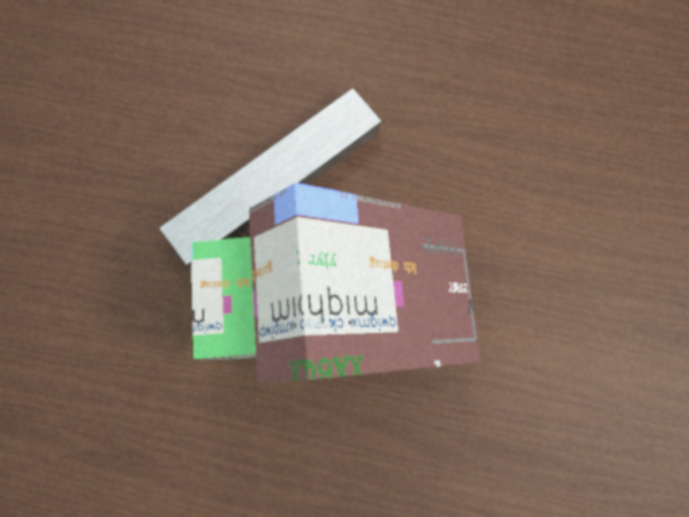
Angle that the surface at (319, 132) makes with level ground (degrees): 0 deg
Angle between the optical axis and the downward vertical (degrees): 12 deg
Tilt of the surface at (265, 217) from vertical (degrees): 40 deg
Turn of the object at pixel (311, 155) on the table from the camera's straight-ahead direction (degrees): 51 deg
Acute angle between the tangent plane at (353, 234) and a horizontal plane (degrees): 40 deg
